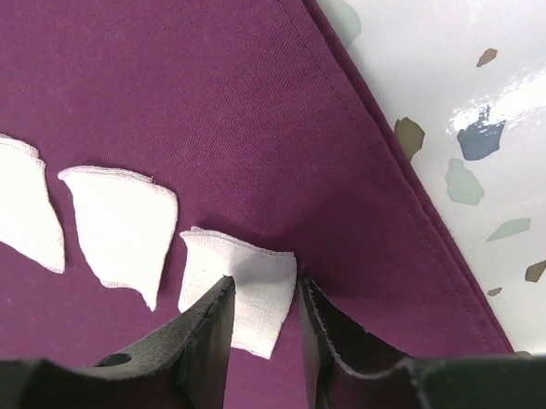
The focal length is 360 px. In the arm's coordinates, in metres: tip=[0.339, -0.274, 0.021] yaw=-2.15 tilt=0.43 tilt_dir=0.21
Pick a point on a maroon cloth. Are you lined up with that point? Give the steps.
Maroon cloth: at (224, 98)
Spot straight below the gripper: (269, 278)
Gap right in the image ≈ -0.014 m
Gap up in the image ≈ 0.071 m
Image right, in the arm's axes = (cos(yaw), sin(yaw)) = (cos(-2.15), sin(-2.15)) = (-0.547, -0.837)
Image up, in the arm's axes = (-sin(yaw), cos(yaw)) = (0.837, -0.547)
Move = gap right × image right + gap up × image up = -0.014 × (-0.547, -0.837) + 0.071 × (0.837, -0.547) = (0.067, -0.027) m
Target = tip + move = (0.339, -0.274) + (0.067, -0.027) = (0.406, -0.301) m
Length of the move = √(0.067² + (-0.027)²) = 0.072 m
Lined up (within 0.02 m)? 0.072 ≥ 0.02, so no
